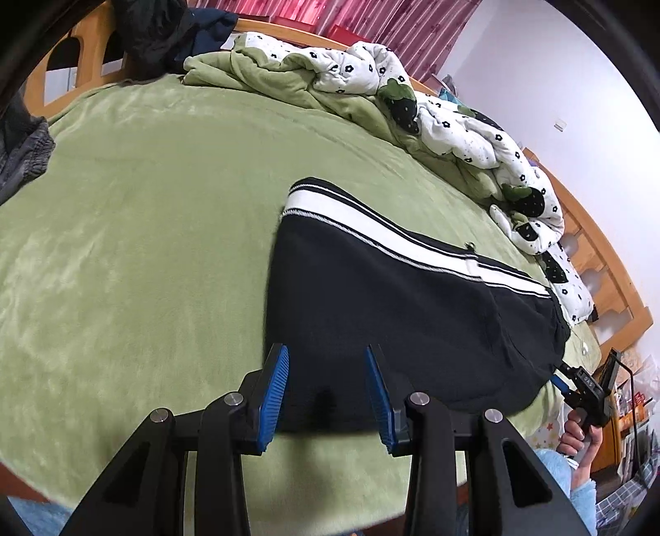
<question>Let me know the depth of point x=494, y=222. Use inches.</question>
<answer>~29.3 inches.</answer>
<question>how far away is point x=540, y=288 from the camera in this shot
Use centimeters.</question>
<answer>~43.9 centimeters.</answer>
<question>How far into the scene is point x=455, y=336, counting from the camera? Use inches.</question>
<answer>~9.9 inches.</answer>
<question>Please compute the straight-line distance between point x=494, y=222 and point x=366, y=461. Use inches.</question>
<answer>~35.2 inches.</answer>
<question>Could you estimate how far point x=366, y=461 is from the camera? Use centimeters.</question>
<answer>~15.9 centimeters.</answer>
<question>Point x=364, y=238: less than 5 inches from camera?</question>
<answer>No.</answer>
